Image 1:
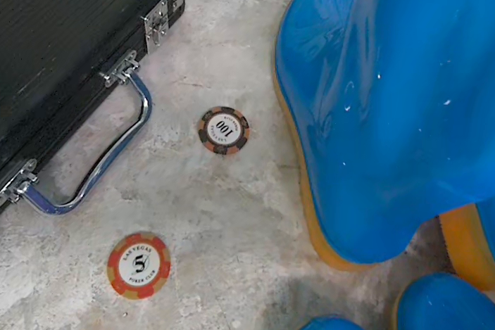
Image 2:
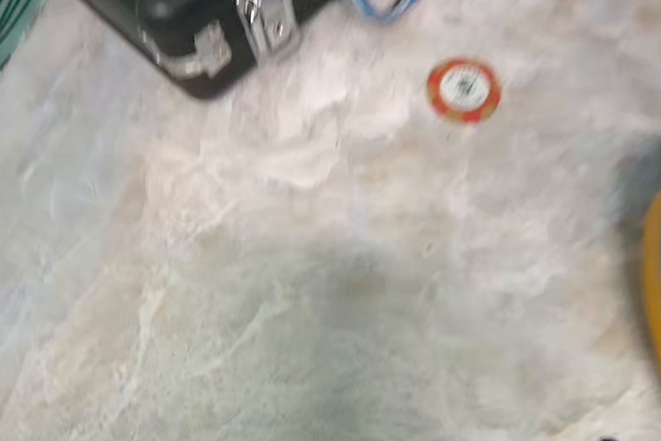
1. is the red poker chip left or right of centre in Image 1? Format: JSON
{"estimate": "left"}
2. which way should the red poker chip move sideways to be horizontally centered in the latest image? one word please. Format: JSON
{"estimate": "left"}
